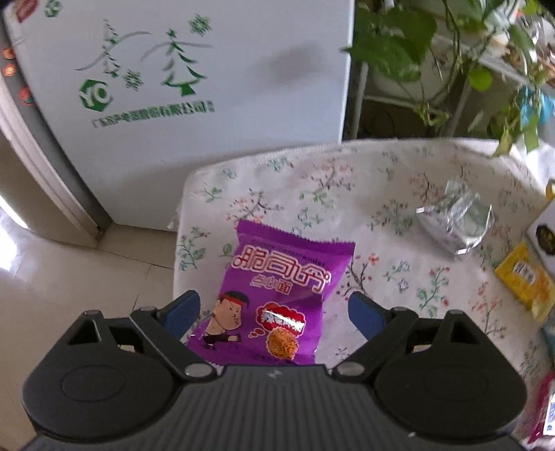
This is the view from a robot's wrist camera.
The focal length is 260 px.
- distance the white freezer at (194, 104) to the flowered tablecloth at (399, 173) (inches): 10
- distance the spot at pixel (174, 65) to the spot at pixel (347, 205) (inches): 10
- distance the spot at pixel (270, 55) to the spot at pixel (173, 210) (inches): 14
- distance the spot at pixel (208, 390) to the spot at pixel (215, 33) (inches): 11
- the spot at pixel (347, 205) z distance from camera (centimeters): 25
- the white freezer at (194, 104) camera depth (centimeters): 28
